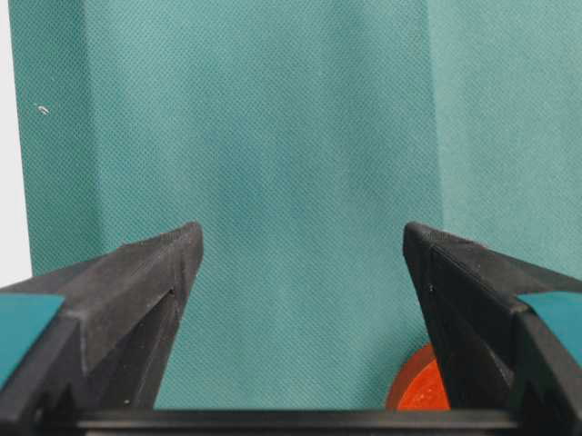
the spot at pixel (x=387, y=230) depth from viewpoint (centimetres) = 22.1
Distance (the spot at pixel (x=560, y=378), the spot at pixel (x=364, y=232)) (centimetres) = 13.8
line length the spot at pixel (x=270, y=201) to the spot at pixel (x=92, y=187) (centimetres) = 6.8
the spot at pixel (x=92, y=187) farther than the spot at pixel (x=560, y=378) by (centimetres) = 13.6
